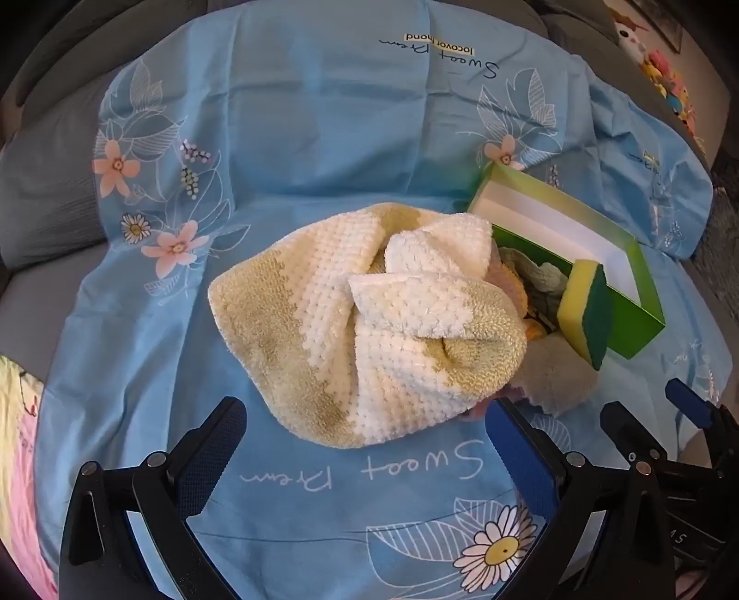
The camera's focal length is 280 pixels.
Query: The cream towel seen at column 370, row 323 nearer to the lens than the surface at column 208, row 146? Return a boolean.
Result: True
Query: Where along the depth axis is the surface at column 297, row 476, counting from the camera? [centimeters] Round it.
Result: 18 centimeters
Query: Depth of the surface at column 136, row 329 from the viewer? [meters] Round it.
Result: 0.25 meters
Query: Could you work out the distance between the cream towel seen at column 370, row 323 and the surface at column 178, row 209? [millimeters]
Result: 392 millimeters
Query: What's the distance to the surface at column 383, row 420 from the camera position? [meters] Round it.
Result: 0.15 meters
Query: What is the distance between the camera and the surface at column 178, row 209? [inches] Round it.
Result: 14 inches
